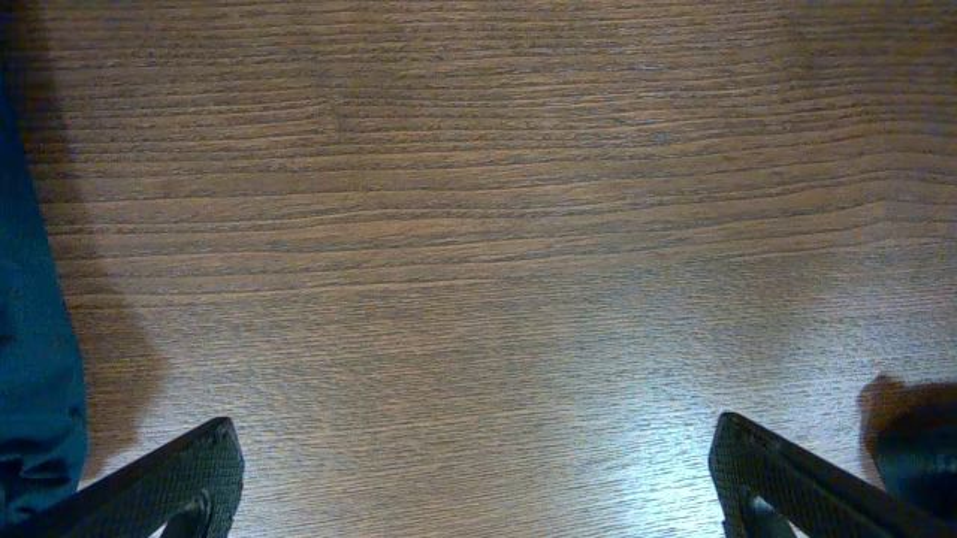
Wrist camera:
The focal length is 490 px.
how much do we shift the wrist sideways to center the fingers on the navy garment at <41, 365>
(A) 0.133 meters right
(B) 0.133 meters left
-> B
Robot, how far forward along the gripper's pointing direction is the navy garment at <41, 365> from your fingertips?
(A) 0.103 meters
(B) 0.047 meters
-> B
